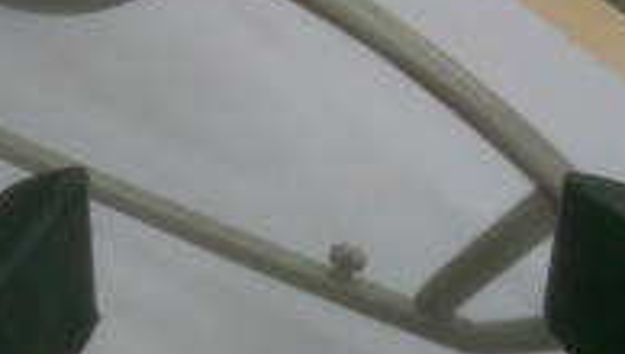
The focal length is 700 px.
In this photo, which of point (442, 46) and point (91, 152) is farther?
point (442, 46)

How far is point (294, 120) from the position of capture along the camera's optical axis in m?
0.328

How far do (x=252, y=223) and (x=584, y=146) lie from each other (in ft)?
0.592

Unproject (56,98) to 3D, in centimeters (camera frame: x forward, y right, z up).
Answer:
(30.4, -11.4, 3.5)

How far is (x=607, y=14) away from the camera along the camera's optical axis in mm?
480

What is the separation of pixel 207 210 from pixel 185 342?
0.195 feet

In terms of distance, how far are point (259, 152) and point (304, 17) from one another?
105 mm

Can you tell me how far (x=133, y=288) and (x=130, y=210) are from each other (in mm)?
29

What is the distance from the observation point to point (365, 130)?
1.097ft

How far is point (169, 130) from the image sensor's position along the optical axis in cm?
30.7

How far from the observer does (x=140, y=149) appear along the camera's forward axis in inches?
11.65

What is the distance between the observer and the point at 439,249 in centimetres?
29.9

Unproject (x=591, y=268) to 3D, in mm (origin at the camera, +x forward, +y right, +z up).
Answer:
(96, 37, -12)

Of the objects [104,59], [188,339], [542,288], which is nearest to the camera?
[188,339]

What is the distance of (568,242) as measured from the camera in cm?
10.2

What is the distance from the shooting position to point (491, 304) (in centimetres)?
28.6

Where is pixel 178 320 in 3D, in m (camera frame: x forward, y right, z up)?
(0.251, -0.048, -0.052)

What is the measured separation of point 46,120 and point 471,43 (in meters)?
0.232

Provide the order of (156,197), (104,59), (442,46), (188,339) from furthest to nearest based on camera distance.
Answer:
(442,46) > (104,59) > (156,197) > (188,339)

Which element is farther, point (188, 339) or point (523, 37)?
point (523, 37)

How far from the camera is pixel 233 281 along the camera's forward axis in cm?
26.6

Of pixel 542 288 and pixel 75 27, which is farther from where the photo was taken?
pixel 75 27

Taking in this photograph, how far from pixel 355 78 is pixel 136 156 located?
122 mm
